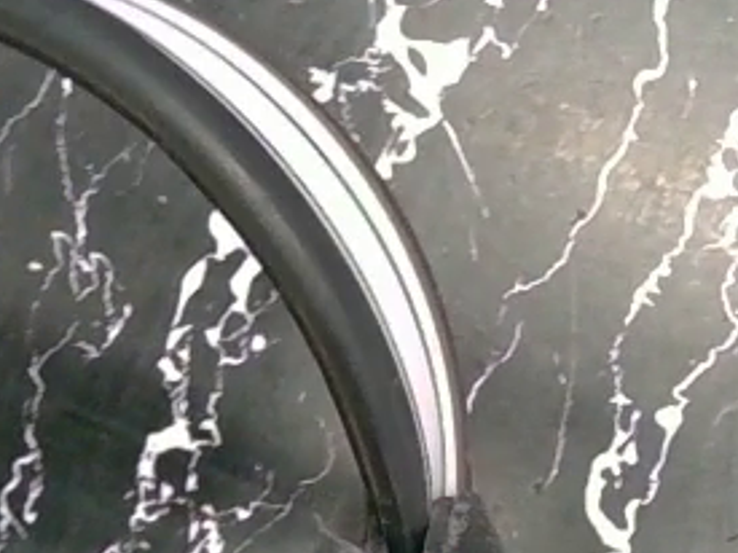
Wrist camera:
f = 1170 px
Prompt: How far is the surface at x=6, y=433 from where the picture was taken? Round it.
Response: It's about 36 centimeters away.

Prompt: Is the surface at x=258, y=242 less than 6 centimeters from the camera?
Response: no

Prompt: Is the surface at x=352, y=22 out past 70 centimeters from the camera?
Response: no

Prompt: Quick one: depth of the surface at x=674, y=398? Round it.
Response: That's 33 centimeters.

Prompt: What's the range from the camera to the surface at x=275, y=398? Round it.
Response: Roughly 35 centimeters.

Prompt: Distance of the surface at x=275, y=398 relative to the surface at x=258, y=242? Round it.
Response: It's about 23 centimeters.

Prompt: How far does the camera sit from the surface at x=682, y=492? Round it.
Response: I'd say 33 centimeters.

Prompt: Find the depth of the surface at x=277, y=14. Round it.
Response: I'd estimate 35 centimeters.

